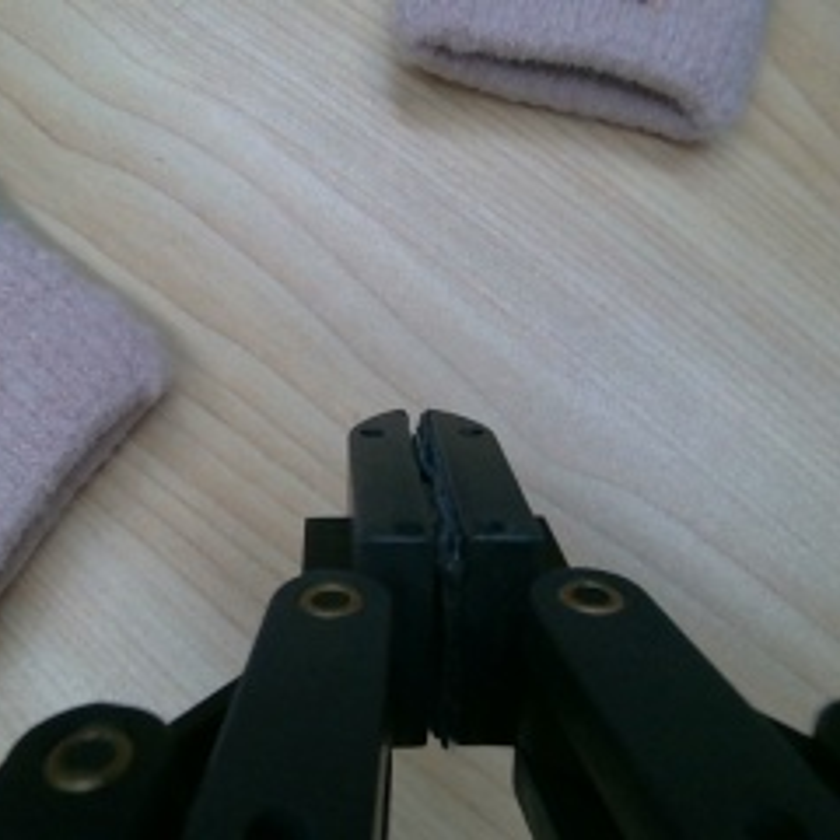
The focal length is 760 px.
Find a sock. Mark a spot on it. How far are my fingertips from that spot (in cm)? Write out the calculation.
Where the fingertips would meet: at (412, 464), depth ≈ 11.2 cm
Sock: at (628, 61), depth ≈ 16.2 cm
Forward = object depth − fingertip depth = 16.2 − 11.2 = 5.0 cm
Right of the fingertips ≈ 5.0 cm
Down from the fingertips ≈ -8.3 cm
Straight-line distance = √(forward² + right² + down²) = √(5.0² + 5.0² + (-8.3)²) = 10.9 cm
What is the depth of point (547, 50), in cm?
16.2
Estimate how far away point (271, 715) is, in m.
0.056
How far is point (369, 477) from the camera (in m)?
0.091
